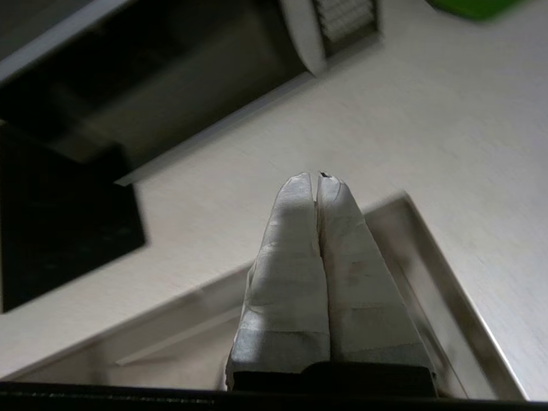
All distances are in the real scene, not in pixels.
spatial distance the point at column 528, row 322 to the point at column 176, row 156: 53 cm
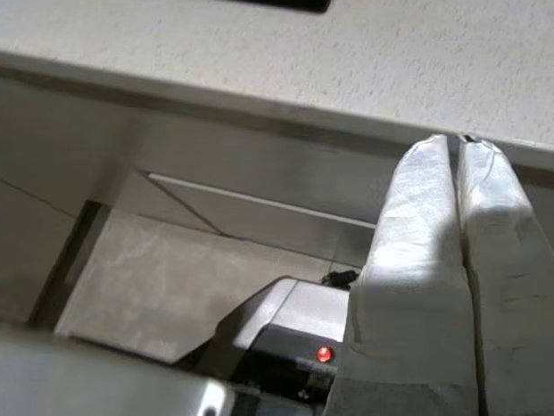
spatial distance the point at column 6, row 16 to the point at column 321, row 130: 39 cm
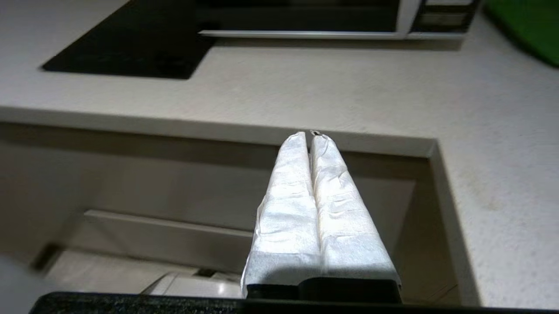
spatial distance the point at column 515, row 151 to the point at column 441, row 104: 10 cm
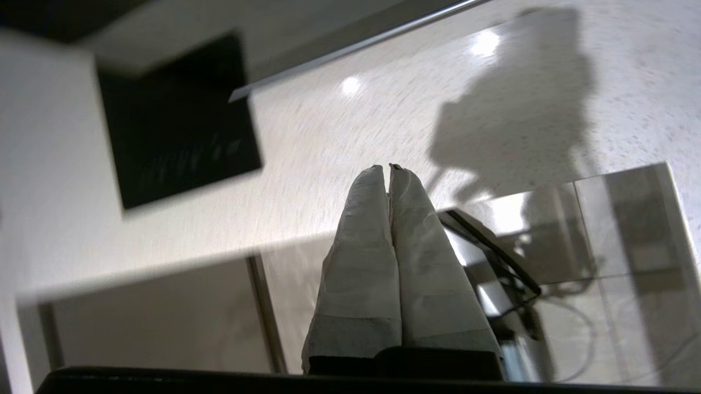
spatial distance the point at column 281, row 176 to the point at column 584, row 44: 33 cm
